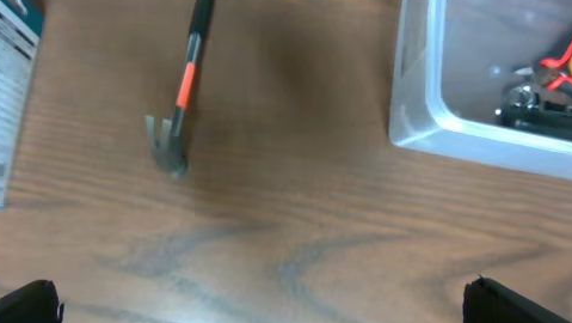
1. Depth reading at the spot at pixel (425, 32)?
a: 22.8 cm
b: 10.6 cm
a
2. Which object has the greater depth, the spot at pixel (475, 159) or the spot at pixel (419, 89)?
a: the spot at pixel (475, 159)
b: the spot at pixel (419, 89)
a
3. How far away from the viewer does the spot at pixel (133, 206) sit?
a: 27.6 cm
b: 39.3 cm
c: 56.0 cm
a
